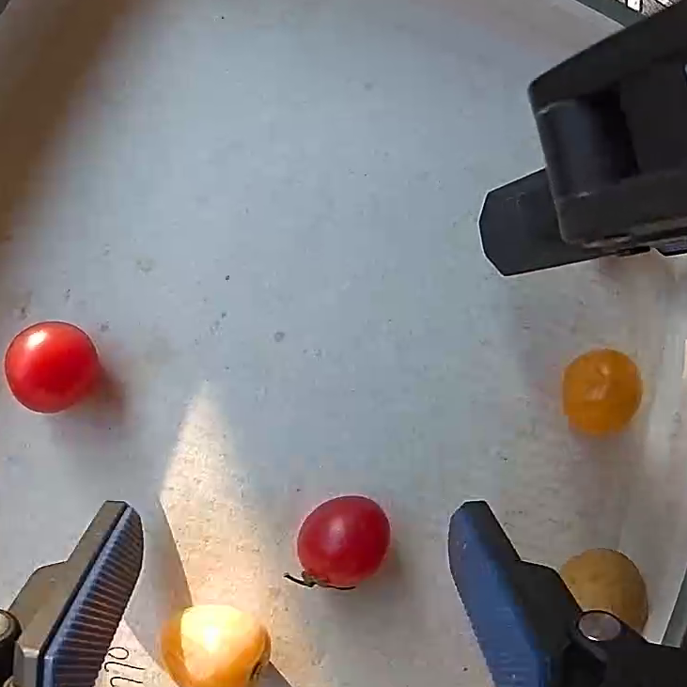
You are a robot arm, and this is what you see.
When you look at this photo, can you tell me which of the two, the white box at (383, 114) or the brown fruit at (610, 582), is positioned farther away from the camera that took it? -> My answer is the white box.
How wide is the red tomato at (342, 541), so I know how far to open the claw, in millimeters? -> Somewhere near 20 millimeters.
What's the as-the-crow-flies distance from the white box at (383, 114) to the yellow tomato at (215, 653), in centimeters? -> ~14.2 centimeters
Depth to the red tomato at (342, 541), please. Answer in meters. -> That's 0.118 meters.
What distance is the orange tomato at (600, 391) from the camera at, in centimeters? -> The depth is 12.7 centimeters.
